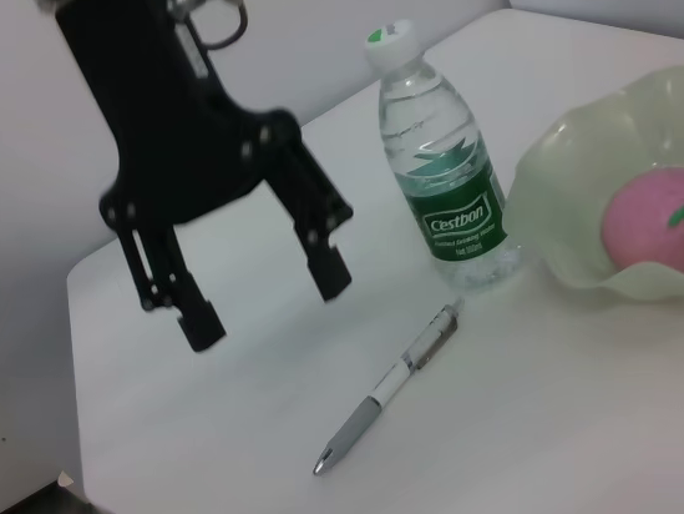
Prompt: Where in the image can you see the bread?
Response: Bread not found.

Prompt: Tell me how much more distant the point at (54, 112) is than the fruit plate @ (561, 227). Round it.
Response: ~31 centimeters.

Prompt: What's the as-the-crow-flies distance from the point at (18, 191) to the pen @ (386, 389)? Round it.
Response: ~52 centimeters.

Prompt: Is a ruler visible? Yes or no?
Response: No.

